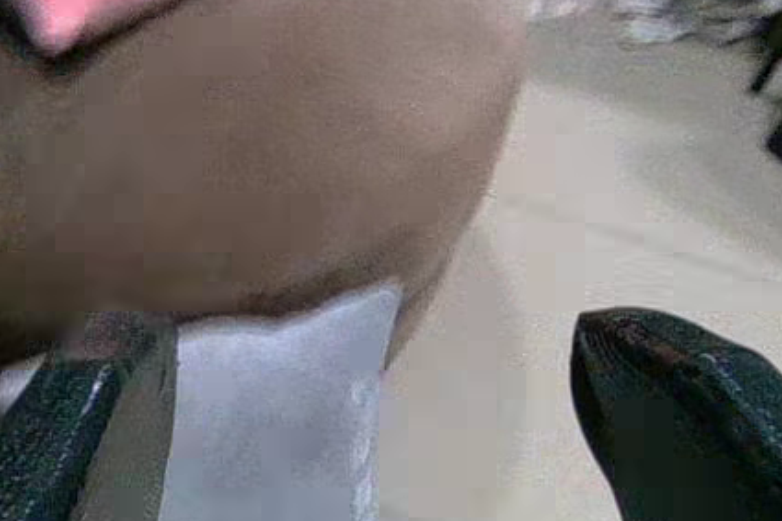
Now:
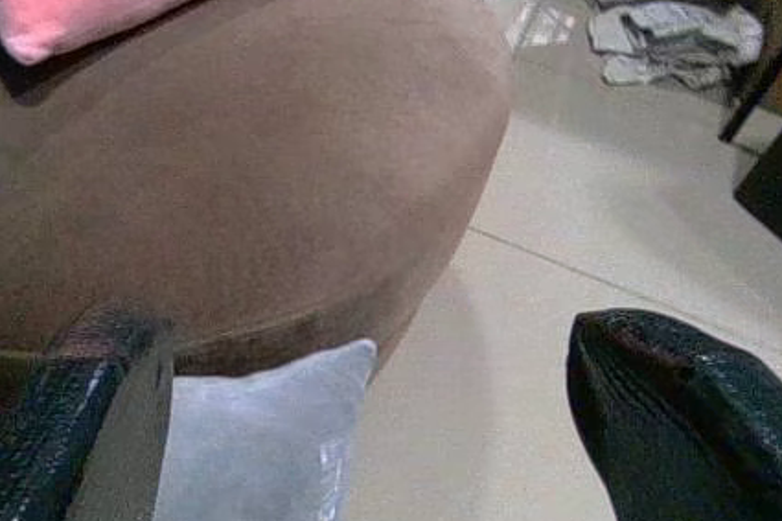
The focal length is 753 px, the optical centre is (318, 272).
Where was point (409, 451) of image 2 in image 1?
[443, 410]
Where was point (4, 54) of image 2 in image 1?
[35, 43]
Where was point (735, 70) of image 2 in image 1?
[762, 22]
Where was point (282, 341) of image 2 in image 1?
[308, 294]
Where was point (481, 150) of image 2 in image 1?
[494, 106]
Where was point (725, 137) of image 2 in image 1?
[755, 88]
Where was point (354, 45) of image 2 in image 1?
[365, 13]
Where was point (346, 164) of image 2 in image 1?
[361, 125]
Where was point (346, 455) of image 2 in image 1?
[376, 395]
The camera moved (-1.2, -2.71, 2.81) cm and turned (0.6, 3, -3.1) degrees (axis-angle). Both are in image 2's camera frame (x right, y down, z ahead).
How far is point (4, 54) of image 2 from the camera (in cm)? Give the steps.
Match in image 1: (35, 43)
Lens distortion: small
Corrected for the turn = (35, 43) rotated by (-0.6, -3, 3.1) degrees = (3, 31)
Parallax in y = 31 - 54 = -23 px
Pixels from centre = 31 - 272 = -241 px
Depth = (focal length * move down - pixels from centre * move ahead) / parallax = (753 * (-2.71) - (-241) * 2.81) / (-23) = (-2040.63 - (-677.21)) / (-23) = -1363.42 / (-23) = 59.3 cm
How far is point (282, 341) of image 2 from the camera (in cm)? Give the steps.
Match in image 1: (308, 294)
Lens distortion: small
Corrected for the turn = (308, 294) rotated by (-0.6, -3, 3.1) degrees = (267, 300)
Parallax in y = 300 - 341 = -41 px
Pixels from centre = 300 - 272 = 28 px
Depth = (focal length * move down - pixels from centre * move ahead) / parallax = (753 * (-2.71) - 28 * 2.81) / (-41) = (-2040.63 - 78.68) / (-41) = -2119.31 / (-41) = 51.7 cm
